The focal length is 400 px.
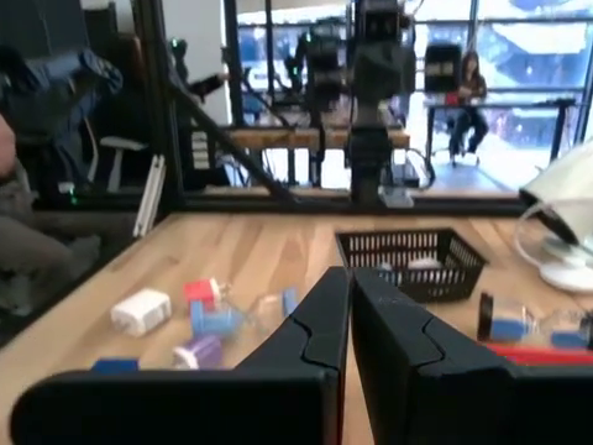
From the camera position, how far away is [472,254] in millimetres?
448

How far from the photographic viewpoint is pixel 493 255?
55.1cm

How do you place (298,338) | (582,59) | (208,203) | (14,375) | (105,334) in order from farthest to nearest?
(582,59)
(208,203)
(105,334)
(14,375)
(298,338)

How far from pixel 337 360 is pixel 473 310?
16.38 inches

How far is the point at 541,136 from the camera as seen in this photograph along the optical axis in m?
4.002

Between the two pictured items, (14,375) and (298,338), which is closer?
(298,338)

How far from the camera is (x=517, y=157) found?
4.035m

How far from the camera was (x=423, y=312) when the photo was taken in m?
0.077

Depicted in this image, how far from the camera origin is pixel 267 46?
3656 millimetres

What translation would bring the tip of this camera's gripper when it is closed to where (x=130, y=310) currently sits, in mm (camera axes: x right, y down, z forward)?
(-178, 69, 293)

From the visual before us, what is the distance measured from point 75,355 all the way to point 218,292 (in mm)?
142

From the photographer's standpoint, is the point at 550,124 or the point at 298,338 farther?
the point at 550,124

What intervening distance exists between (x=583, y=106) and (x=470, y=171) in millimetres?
1490

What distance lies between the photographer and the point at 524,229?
63.8cm

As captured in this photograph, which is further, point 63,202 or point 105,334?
point 63,202

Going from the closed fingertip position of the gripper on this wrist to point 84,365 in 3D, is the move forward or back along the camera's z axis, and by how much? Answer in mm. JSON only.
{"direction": "forward", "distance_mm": 261}

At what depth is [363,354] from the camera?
0.292ft

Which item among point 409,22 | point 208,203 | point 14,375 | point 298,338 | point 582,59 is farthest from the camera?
point 582,59

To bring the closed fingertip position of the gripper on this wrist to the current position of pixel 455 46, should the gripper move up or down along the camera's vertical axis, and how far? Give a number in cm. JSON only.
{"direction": "up", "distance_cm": 23.0}

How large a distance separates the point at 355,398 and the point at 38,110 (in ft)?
2.448

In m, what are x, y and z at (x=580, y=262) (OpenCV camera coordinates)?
(0.345, 0.049, 0.470)

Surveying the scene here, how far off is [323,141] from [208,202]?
3.200 feet

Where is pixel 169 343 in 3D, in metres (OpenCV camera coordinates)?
(-0.122, 0.116, 0.396)

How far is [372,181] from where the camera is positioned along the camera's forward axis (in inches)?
27.73

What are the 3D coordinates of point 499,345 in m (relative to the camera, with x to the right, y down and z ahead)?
(0.189, 0.114, 0.364)

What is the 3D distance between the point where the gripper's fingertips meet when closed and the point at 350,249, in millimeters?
406

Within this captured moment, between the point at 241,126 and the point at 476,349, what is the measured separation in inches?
74.93
